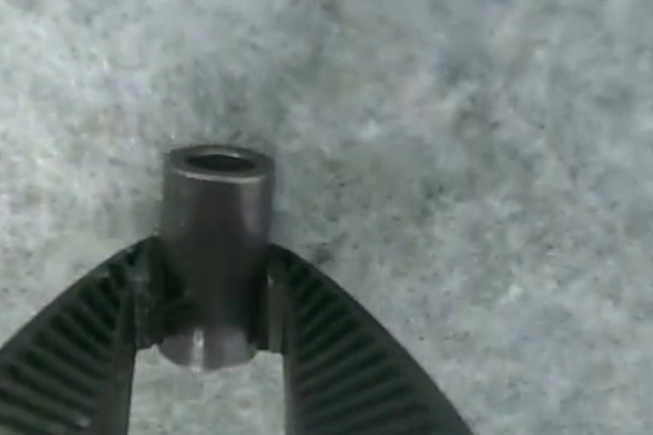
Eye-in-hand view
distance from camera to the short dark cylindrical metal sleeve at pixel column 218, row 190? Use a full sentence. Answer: The short dark cylindrical metal sleeve at pixel column 218, row 190 has a depth from the camera of 110 millimetres.
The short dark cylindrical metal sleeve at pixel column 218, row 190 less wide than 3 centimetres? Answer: yes
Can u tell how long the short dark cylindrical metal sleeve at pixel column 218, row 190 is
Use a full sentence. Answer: A ruler laid along the short dark cylindrical metal sleeve at pixel column 218, row 190 would read about 38 millimetres.
